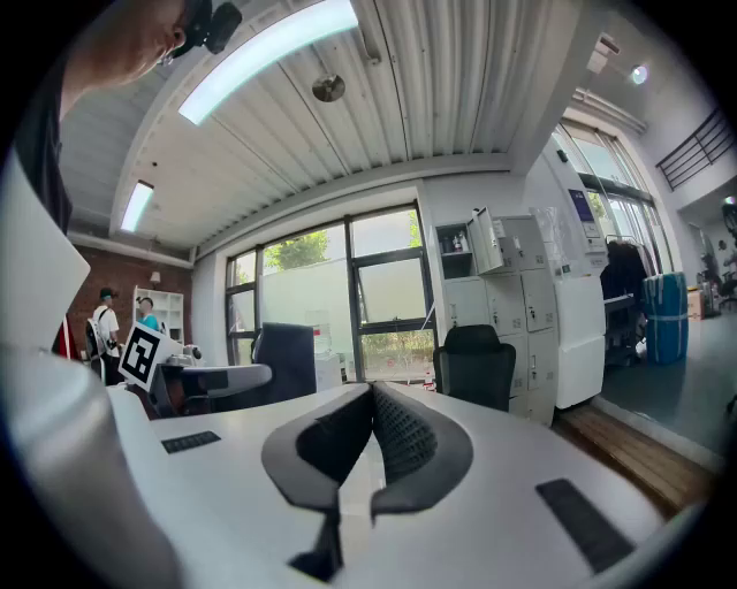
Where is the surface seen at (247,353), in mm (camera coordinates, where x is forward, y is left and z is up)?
(2626, 2187, -1003)

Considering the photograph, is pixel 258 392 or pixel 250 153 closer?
pixel 258 392

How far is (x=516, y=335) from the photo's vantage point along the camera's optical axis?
3.419ft

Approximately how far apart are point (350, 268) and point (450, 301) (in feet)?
4.393

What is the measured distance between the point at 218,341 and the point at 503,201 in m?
4.757

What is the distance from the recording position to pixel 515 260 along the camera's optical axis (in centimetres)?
108.6

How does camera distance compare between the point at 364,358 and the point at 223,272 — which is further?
the point at 223,272

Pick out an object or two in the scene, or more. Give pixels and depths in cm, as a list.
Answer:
- chair [476, 360]: 99.5 cm

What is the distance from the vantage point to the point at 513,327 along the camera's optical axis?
105.4cm

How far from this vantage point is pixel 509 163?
1.439 metres

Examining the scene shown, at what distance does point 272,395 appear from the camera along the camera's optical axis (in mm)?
187

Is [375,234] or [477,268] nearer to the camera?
[477,268]

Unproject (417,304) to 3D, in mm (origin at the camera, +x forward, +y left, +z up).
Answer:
(2029, -553, -86)

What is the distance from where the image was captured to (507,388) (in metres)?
0.799

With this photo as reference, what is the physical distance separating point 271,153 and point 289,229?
115.3 centimetres

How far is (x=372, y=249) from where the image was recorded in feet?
7.268

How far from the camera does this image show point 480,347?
98.4 centimetres

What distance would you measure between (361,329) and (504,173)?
2.640 metres
